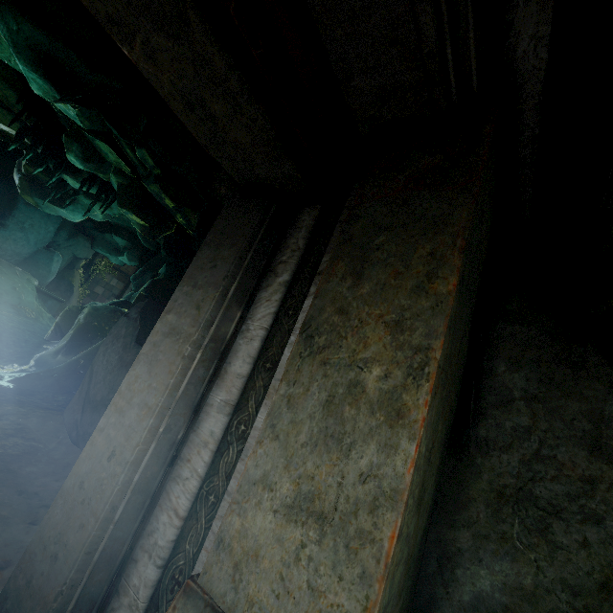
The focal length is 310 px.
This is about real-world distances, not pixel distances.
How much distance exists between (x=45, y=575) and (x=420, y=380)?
213 centimetres

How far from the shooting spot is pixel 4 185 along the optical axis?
1956cm

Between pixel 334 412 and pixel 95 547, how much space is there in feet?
5.00

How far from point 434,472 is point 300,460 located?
0.55m

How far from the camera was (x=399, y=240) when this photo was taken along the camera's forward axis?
136 cm

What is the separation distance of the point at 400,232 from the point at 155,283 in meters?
18.5

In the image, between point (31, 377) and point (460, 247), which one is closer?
point (460, 247)

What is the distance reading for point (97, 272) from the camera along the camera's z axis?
1243 inches

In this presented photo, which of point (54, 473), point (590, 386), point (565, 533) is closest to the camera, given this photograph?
point (565, 533)

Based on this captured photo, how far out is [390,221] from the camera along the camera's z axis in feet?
4.75

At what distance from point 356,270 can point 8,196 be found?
27661 millimetres

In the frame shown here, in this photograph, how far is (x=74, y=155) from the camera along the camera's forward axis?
13312 millimetres

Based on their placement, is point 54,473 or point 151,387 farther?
point 54,473

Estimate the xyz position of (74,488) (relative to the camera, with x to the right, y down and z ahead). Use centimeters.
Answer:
(-135, 105, 178)

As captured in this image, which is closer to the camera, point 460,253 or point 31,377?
point 460,253

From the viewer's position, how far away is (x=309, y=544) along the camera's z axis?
3.21ft

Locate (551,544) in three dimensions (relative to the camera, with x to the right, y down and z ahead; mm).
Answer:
(1315, 1279, 1646)

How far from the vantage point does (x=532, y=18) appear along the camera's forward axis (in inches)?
50.9

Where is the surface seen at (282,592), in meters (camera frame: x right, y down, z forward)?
(-0.08, 0.89, 0.95)

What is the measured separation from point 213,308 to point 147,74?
4.56 feet

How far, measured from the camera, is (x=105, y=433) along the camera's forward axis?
6.16 ft

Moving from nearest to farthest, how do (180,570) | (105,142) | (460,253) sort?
1. (460,253)
2. (180,570)
3. (105,142)

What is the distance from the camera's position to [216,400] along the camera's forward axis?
1.75 meters
